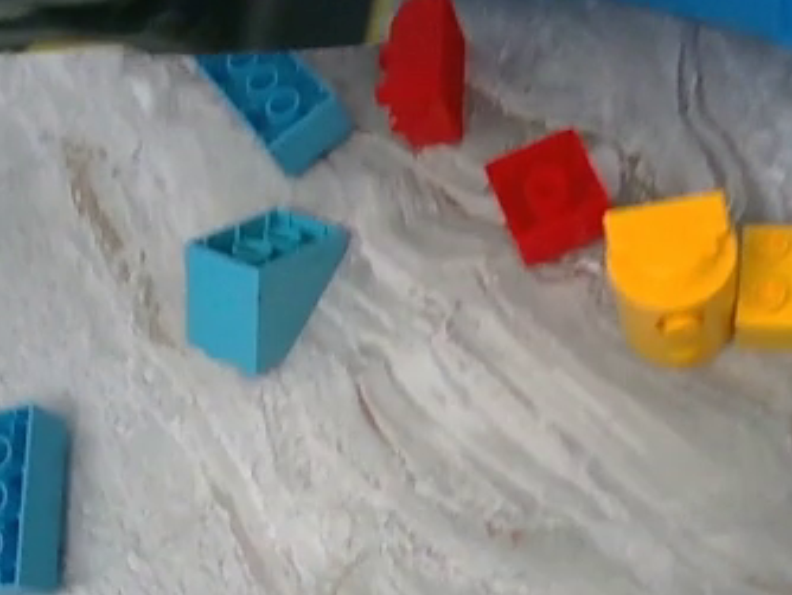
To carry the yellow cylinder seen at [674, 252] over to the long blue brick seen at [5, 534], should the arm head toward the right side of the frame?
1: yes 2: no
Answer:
2
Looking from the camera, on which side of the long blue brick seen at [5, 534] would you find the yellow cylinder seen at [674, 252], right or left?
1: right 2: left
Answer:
1
